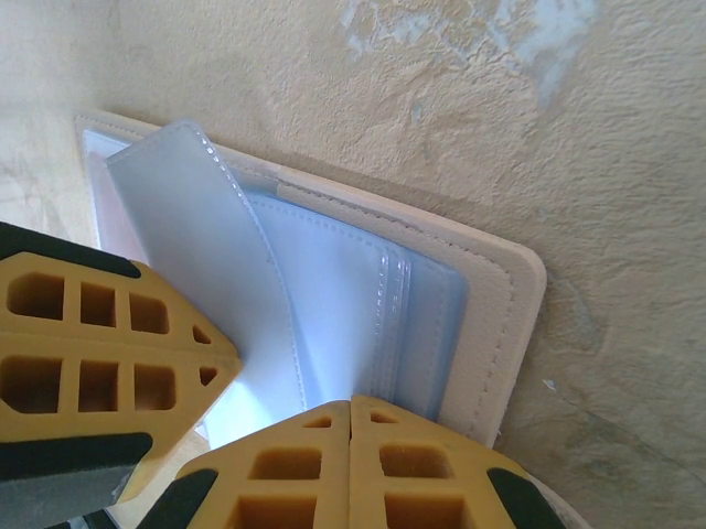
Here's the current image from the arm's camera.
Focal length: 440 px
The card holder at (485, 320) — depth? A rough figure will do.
roughly 0.07 m
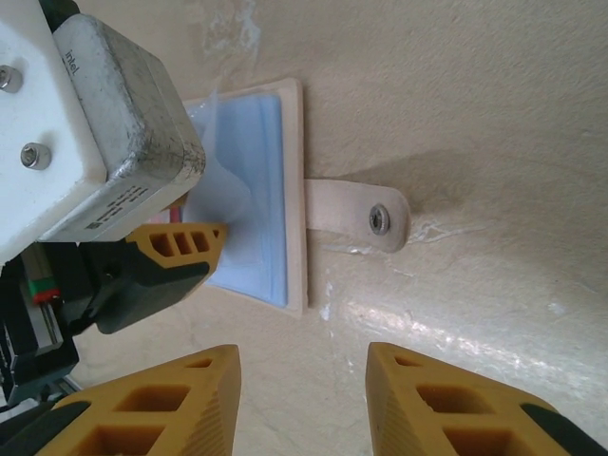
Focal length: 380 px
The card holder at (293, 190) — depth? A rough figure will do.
roughly 0.16 m
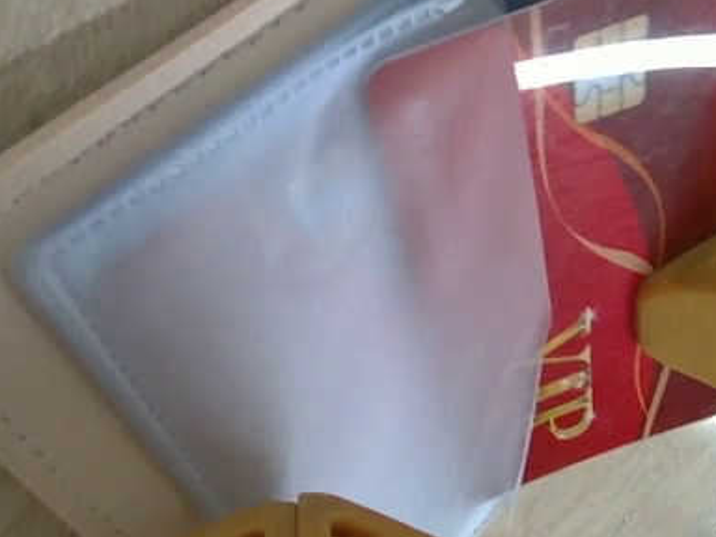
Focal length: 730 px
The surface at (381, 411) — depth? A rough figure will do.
roughly 0.10 m
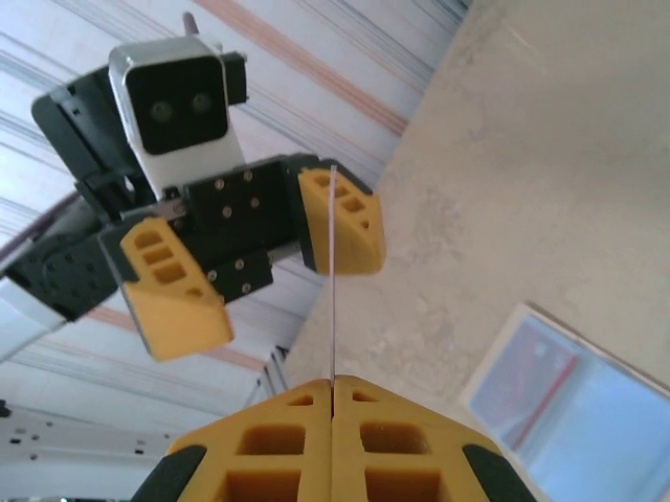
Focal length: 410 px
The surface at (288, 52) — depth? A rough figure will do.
roughly 0.66 m
